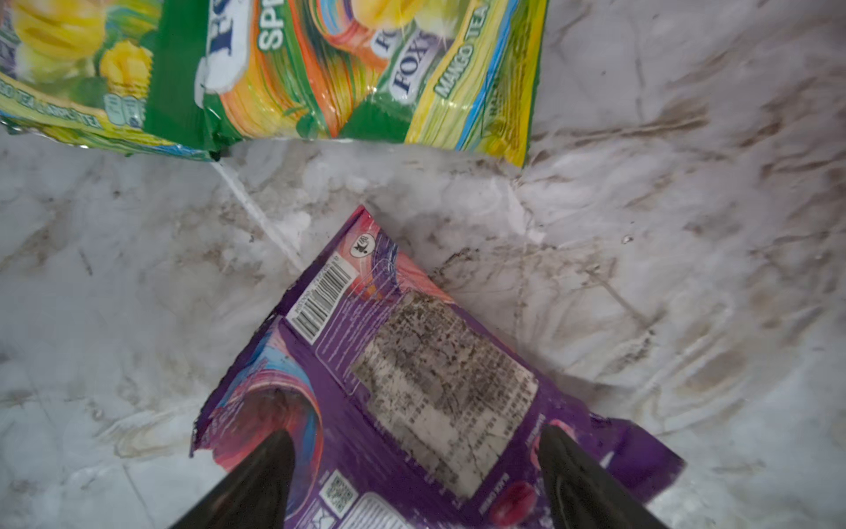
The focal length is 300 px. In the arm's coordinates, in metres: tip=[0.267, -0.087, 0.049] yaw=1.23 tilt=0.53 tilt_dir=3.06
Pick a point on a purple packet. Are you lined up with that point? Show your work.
Purple packet: pixel (444, 414)
Where the gripper would land: (419, 434)
Error right in the picture ≈ 0.008 m
Error up in the picture ≈ 0.006 m
Picture right, in the arm's axes = (cos(yaw), sin(yaw)) = (cos(1.23), sin(1.23)) = (0.334, 0.942)
Picture up, in the arm's axes = (-sin(yaw), cos(yaw)) = (-0.942, 0.334)
Move = error right × picture right + error up × picture up = 0.008 × (0.334, 0.942) + 0.006 × (-0.942, 0.334) = (-0.003, 0.010) m
Goal = tip + move = (0.267, -0.087) + (-0.003, 0.010) = (0.264, -0.077) m
Length of the move = √((-0.003)² + 0.010²) = 0.010 m
Lined up (within 0.02 m)? 0.010 < 0.02, so yes
